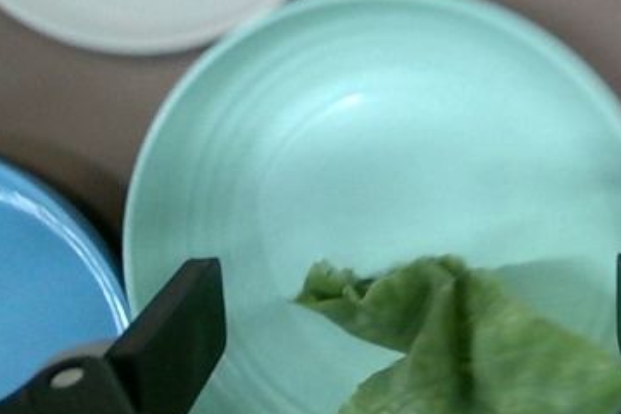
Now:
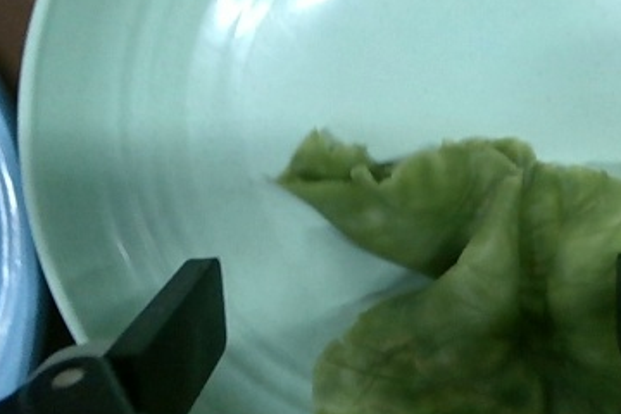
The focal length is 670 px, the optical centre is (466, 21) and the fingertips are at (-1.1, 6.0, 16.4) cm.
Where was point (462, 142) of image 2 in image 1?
[414, 262]
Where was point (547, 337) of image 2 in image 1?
[478, 391]
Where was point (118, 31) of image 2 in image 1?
[181, 206]
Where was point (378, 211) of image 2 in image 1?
[363, 315]
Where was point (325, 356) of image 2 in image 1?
out of view
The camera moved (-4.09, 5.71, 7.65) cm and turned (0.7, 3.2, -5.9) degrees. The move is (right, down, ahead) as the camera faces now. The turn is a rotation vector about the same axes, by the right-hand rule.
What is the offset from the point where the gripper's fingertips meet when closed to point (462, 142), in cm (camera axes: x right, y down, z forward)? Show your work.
Same point in image 1: (414, 262)
Lens distortion: small
With the camera's turn undone = (414, 262) rotated by (-0.7, -3.2, 5.9) degrees = (351, 264)
Disparity in y = 264 - 142 = 122 px
Pixels from centre = 264 - 21 = 243 px
Depth = (focal length * move down - pixels from centre * move ahead) / disparity = (670 * 5.71 - 243 * 7.65) / 122 = (3825.7 - 1858.95) / 122 = 1966.75 / 122 = 16.1 cm
Right of the camera = (x - centre x) * depth / focal length = (462 - 466) * 16.1 / 670 = -0.1 cm
Down from the camera = (y - centre y) * depth / focal length = (142 - 21) * 16.1 / 670 = 2.9 cm
From the fingertips = (right, down, depth) - fingertips = (-0.1, 2.9, 16.1) - (-1.1, 6.0, 16.4) = (1.0, -3.1, -0.3) cm
Between the fingers? no
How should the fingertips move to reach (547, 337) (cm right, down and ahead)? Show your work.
Same point in image 1: (478, 391)
Lens distortion: small
With the camera's turn undone = (478, 391) rotated by (-0.7, -3.2, 5.9) degrees = (402, 400)
Disparity in x = 402 - 547 = -145 px
Pixels from centre = 402 - 466 = -64 px
Depth = (focal length * move right - pixels from centre * move ahead) / disparity = (670 * (-4.09) - (-64) * 7.65) / (-145) = (-2740.3 - (-489.6)) / (-145) = -2250.7 / (-145) = 15.5 cm
Right of the camera = (x - centre x) * depth / focal length = (547 - 466) * 15.5 / 670 = 1.9 cm
Down from the camera = (y - centre y) * depth / focal length = (337 - 21) * 15.5 / 670 = 7.3 cm
From the fingertips = (right, down, depth) - fingertips = (1.9, 7.3, 15.5) - (-1.1, 6.0, 16.4) = (3.0, 1.3, -0.9) cm
Between the fingers? maybe
